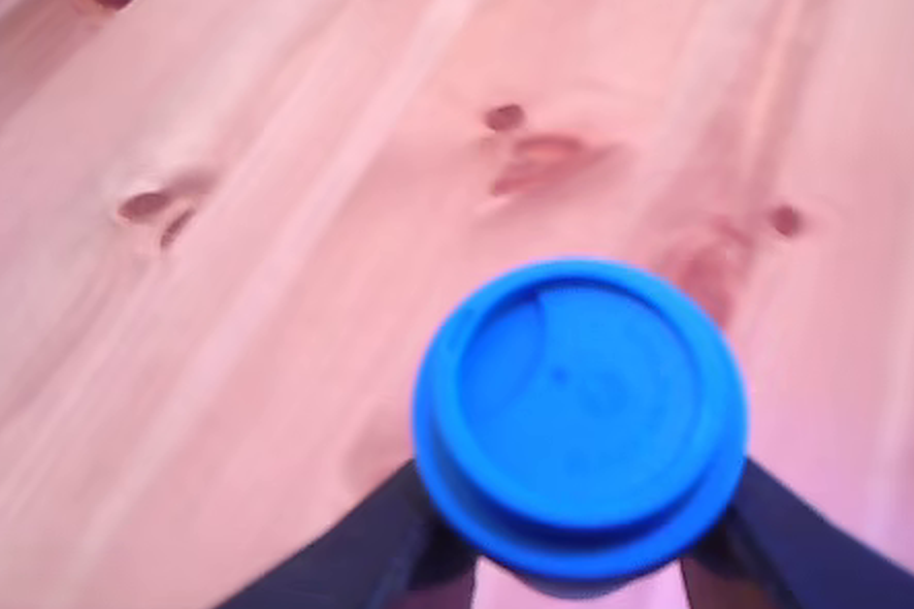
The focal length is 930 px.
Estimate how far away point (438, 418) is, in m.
0.09
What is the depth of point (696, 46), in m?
0.37
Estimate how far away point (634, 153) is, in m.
0.33
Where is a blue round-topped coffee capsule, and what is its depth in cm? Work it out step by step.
Position in the image: (580, 420)
Endpoints: (469, 295), (690, 547)
Size in pixels = √((690 - 469)² + (547 - 295)²) = 335 px
True size ≈ 3.4 cm
Distance from the camera = focal length · true size / size in pixels = 930 · 3.4 / 335 = 9.4 cm
